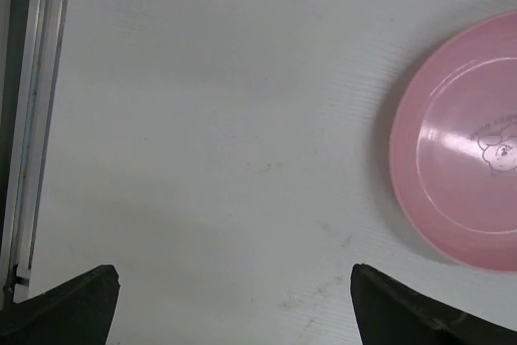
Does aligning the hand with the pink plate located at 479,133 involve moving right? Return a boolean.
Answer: true
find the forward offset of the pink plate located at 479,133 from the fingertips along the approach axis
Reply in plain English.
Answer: The remaining forward travel before the fingers are even with the pink plate located at 479,133 is 177mm.
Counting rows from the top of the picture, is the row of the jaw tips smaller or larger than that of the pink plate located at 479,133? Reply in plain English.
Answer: The row number is larger for the jaw tips.
